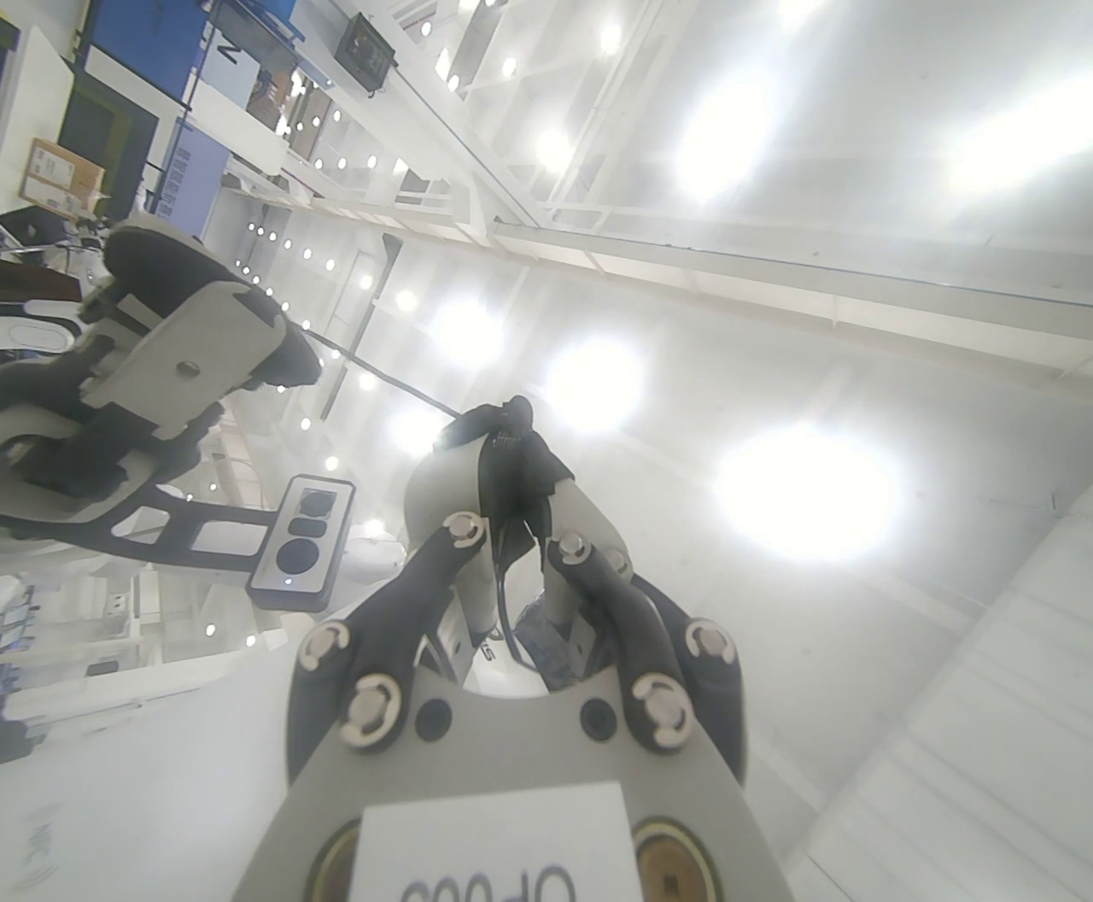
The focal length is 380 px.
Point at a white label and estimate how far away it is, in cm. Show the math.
Location: (559, 844)
Edges: (359, 842), (631, 842)
Size in the image = 631 - 359 = 272 px
Physical size ≈ 3.5 cm
Depth = focal length * physical size / size in the image = 380 * 3.5 / 272 = 4.9 cm
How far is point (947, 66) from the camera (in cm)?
246.8
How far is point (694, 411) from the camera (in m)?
3.962
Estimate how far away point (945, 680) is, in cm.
295.5
